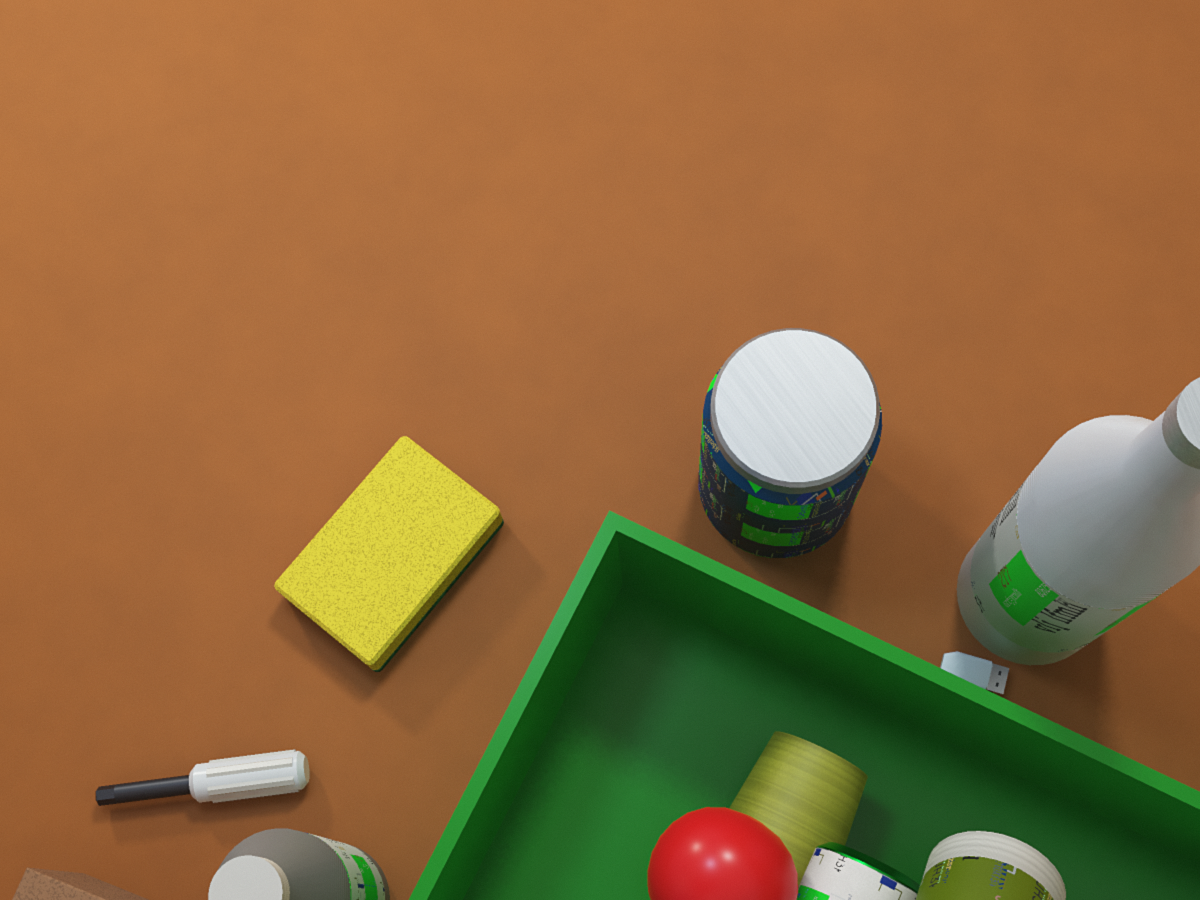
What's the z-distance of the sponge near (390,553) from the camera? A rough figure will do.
Measured from the camera, the sponge near (390,553) is 83 centimetres away.
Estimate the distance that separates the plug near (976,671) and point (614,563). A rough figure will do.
The vector from the plug near (976,671) to point (614,563) has a length of 20 centimetres.
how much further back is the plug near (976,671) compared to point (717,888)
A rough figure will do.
The extra depth of the plug near (976,671) over point (717,888) is 15 centimetres.
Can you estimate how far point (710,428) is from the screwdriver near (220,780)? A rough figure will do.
The segment joining the screwdriver near (220,780) and point (710,428) has a length of 31 centimetres.
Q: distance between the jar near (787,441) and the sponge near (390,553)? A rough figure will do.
Measured in 3D, the distance from the jar near (787,441) to the sponge near (390,553) is 23 centimetres.
